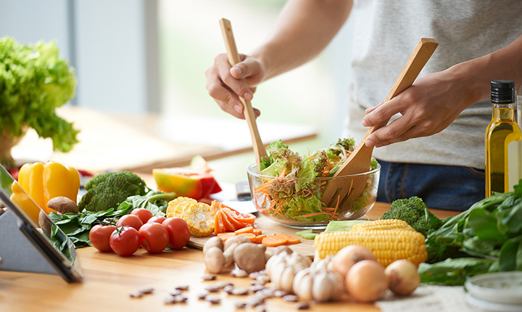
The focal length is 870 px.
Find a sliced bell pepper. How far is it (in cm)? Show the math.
Location: (185, 182)
Endpoints: (154, 176), (220, 189)
Size in pixels = √((220 - 154)² + (189 - 176)²) = 67 px
True size ≈ 12.7 cm
Depth = focal length · true size / size in pixels = 870 · 12.7 / 67 = 164.9 cm
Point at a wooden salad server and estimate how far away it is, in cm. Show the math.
Location: (365, 152)
Endpoints: (333, 206), (430, 39)
Size in pixels = √((430 - 333)² + (206 - 39)²) = 193 px
True size ≈ 30.9 cm
Depth = focal length · true size / size in pixels = 870 · 30.9 / 193 = 139.3 cm
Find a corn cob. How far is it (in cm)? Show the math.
Location: (375, 244)
Endpoints: (314, 241), (424, 247)
Size in pixels = √((424 - 314)² + (247 - 241)²) = 110 px
True size ≈ 15.0 cm
Depth = focal length · true size / size in pixels = 870 · 15.0 / 110 = 118.6 cm
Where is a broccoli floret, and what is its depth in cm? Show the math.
Location: (111, 190)
Endpoints: (78, 203), (142, 180)
Size in pixels = √((142 - 78)² + (203 - 180)²) = 68 px
True size ≈ 12.0 cm
Depth = focal length · true size / size in pixels = 870 · 12.0 / 68 = 153.5 cm
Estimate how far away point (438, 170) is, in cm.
167.8
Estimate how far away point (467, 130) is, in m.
1.634
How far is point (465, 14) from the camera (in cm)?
157.7
